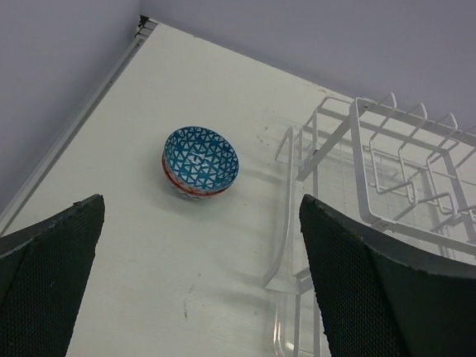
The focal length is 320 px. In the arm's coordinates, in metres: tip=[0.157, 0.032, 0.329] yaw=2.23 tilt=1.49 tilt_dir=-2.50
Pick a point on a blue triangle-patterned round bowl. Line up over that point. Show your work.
Blue triangle-patterned round bowl: at (200, 160)
Spot straight below the gripper: (147, 334)
Error right in the picture ~ 0.054 m
Error up in the picture ~ 0.254 m
Picture right, in the arm's axes = (cos(yaw), sin(yaw)) = (cos(2.23), sin(2.23)) = (-0.612, 0.790)
Picture up, in the arm's axes = (-sin(yaw), cos(yaw)) = (-0.790, -0.612)
Move = error right * picture right + error up * picture up = 0.054 * (-0.612, 0.790) + 0.254 * (-0.790, -0.612) = (-0.234, -0.113) m
Target = tip + move = (0.157, 0.032) + (-0.234, -0.113) = (-0.077, -0.081) m
Length of the move = sqrt((-0.234)**2 + (-0.113)**2) = 0.260 m
Already lined up (within 0.02 m)? 0.260 >= 0.02, so no
